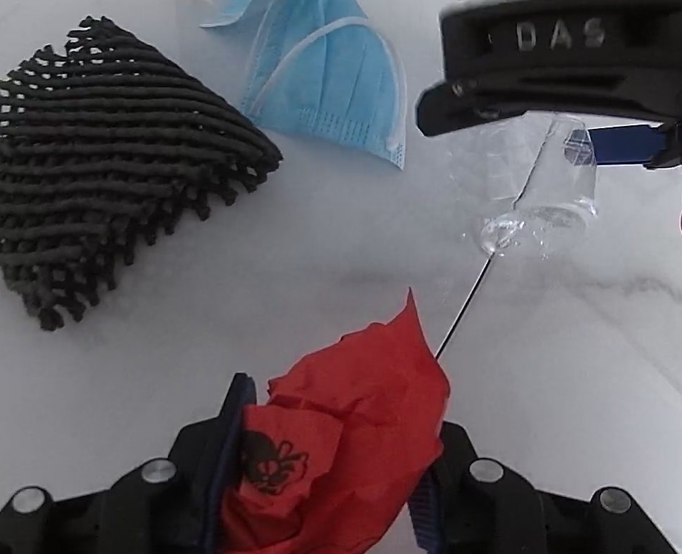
In camera coordinates, point (596, 54) has a depth of 7.7 cm.
The distance from the camera to point (253, 456) is 8.4 cm.
The vector from point (253, 456) to point (596, 54) has a length of 11.6 cm.
The camera depth at point (539, 512) is 6.4 cm.
From the lens, point (7, 488) is about 11.6 cm away.
Between point (21, 364) and point (608, 136), the one more in the foreground is point (21, 364).
